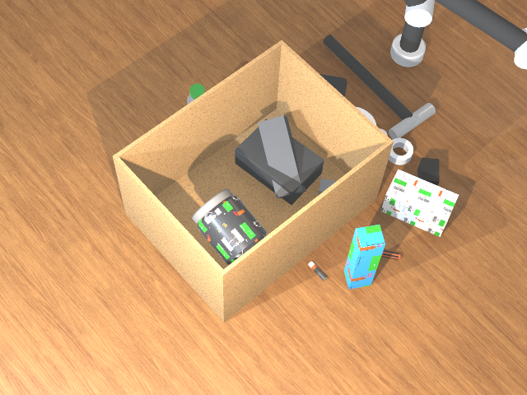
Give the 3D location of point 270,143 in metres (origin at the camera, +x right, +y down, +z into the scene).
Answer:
(0.014, -0.106, 1.744)

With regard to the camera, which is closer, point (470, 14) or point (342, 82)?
point (470, 14)

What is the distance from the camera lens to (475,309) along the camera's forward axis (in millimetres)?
1674

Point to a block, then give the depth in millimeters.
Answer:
(429, 170), 1762 millimeters

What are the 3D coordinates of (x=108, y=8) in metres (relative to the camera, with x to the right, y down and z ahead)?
(-0.349, -0.425, 1.993)

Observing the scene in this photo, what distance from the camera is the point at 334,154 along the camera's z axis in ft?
5.858

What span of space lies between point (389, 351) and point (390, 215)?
0.283m

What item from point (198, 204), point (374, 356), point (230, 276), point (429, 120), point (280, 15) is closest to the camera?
point (230, 276)

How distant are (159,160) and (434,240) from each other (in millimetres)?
559

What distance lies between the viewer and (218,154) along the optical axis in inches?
71.49

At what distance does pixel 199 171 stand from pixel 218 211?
1.089ft

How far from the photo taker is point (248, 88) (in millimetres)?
1717

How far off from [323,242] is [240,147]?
0.249 meters

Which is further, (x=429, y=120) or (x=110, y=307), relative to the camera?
(x=429, y=120)

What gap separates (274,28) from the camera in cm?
198.1

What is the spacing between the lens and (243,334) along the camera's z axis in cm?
163.5

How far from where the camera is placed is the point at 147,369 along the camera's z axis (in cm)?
159.7

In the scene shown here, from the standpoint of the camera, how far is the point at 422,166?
5.794 feet
